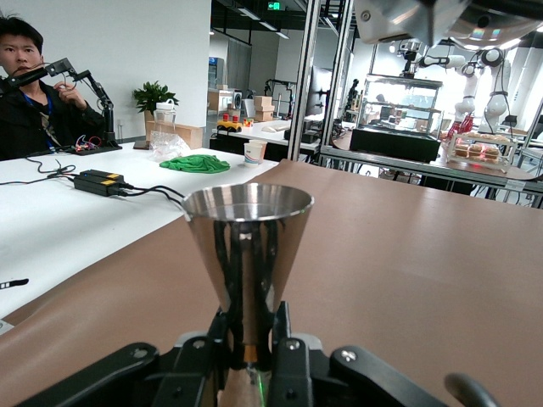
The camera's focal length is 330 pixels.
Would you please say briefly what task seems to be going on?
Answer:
Gripping a metal jigger
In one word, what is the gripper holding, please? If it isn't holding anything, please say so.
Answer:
Jigger
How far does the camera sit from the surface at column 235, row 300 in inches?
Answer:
roughly 4.4 inches
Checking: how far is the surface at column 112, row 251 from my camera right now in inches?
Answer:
roughly 22.4 inches
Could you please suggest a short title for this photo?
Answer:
Robotics lab workspace
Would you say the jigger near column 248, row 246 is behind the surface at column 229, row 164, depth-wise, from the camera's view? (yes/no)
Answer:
no
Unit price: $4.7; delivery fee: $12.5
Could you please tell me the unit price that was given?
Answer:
$4.7
